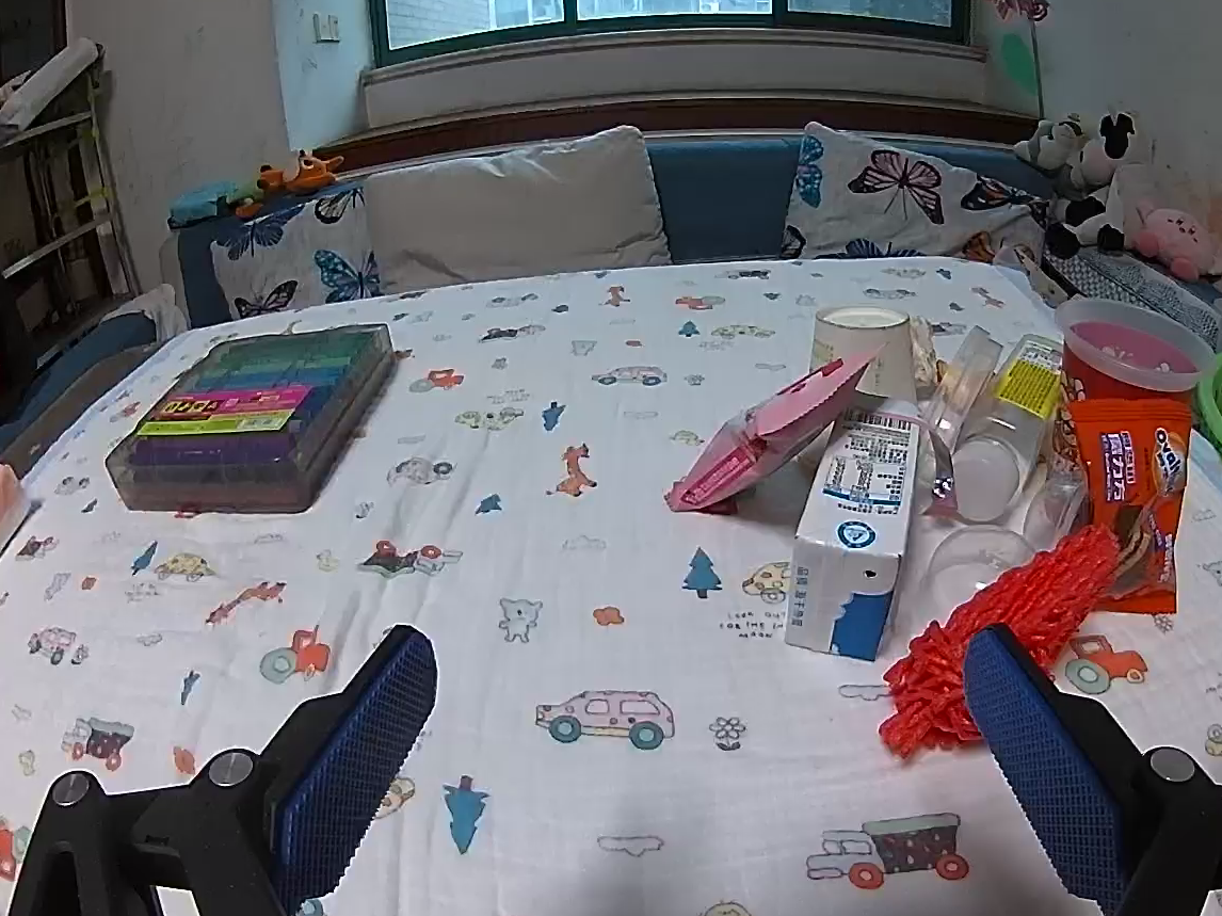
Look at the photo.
> How far back from the lens is the paper cup at (853, 330)?
[A] 491 millimeters
[B] 327 millimeters
[C] 217 millimeters
B
> The white milk carton width?
[A] 40 millimeters
[B] 63 millimeters
A
> Please compute the straight-line distance between the white milk carton at (853, 527) and the paper cup at (853, 330).
[A] 129 millimeters
[B] 203 millimeters
[C] 320 millimeters
[D] 82 millimeters
A
> Camera distance of the white milk carton?
[A] 404 millimeters
[B] 237 millimeters
B
